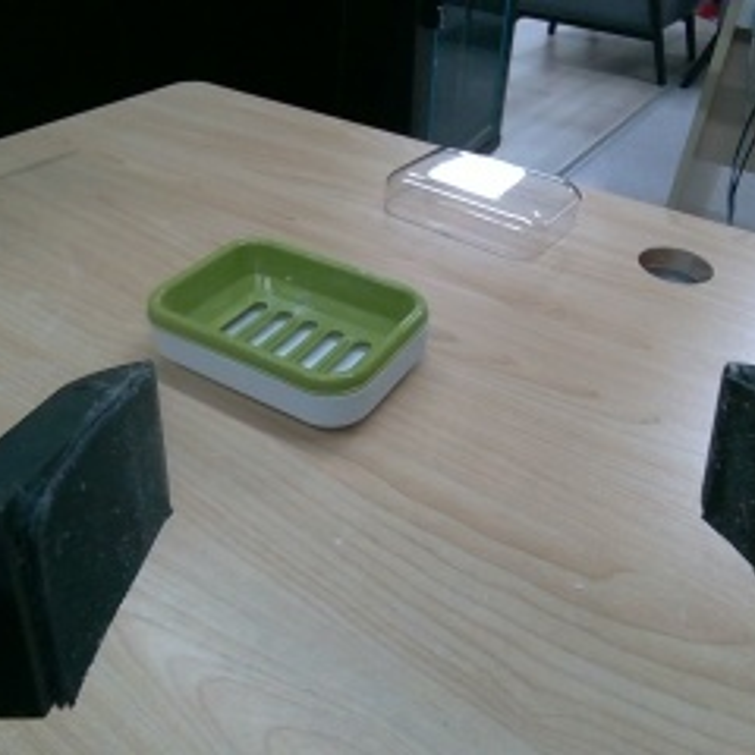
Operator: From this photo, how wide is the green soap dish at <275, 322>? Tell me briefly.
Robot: For the green soap dish at <275, 322>, the width is 5.4 inches.
